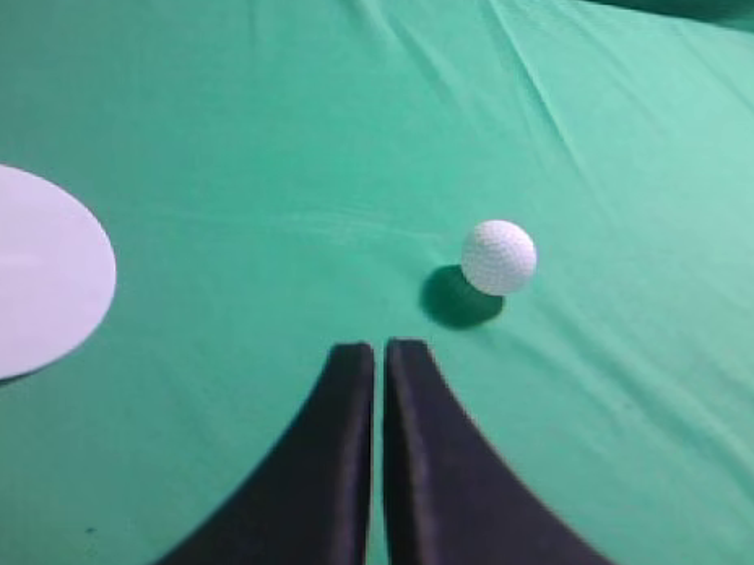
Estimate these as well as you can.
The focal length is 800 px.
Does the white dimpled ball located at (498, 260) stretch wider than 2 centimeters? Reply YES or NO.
YES
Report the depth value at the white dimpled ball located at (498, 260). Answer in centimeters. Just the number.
40.6
